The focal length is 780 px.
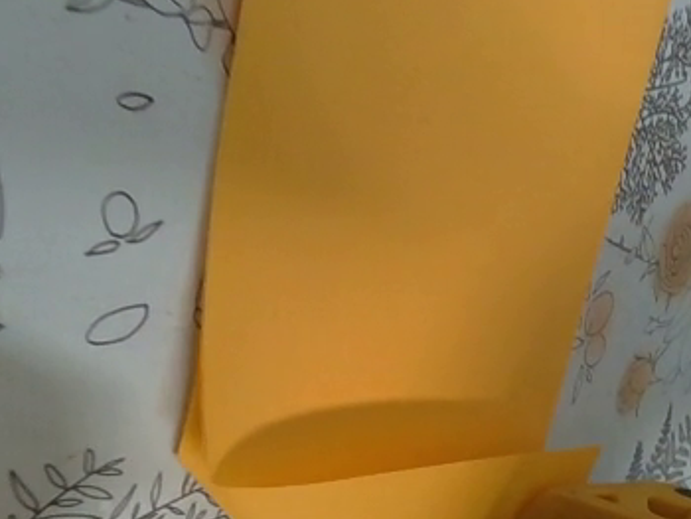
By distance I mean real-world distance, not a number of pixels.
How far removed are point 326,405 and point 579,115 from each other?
79 millimetres

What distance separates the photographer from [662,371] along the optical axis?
0.225 m

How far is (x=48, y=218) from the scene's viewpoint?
90 mm

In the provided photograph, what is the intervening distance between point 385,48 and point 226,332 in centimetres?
4.8

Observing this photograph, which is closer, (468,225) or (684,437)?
(468,225)

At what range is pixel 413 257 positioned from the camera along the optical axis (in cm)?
13.1

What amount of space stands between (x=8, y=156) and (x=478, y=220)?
81mm

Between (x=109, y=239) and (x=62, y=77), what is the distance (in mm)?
19

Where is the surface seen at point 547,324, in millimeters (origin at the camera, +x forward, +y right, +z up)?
(167, 44, -14)

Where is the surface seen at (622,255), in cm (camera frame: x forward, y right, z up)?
(18.8, 6.8, 0.1)

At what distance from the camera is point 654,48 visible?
171 millimetres

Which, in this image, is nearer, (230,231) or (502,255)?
(230,231)

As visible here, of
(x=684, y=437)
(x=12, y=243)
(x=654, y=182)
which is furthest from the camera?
(x=684, y=437)

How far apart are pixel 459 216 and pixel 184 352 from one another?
0.055m

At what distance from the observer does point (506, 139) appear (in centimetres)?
14.0

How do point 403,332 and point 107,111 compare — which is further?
point 403,332

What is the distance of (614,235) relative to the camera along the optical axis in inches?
7.18

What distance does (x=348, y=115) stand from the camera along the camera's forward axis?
11.5 centimetres

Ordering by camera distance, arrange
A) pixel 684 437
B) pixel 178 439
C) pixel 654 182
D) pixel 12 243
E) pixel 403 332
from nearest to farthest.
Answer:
pixel 12 243, pixel 178 439, pixel 403 332, pixel 654 182, pixel 684 437

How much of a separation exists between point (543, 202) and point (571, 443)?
7.5 centimetres

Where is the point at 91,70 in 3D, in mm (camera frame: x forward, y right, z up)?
(89, -28, 21)

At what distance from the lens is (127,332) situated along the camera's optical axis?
100mm

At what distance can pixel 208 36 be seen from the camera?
0.098m
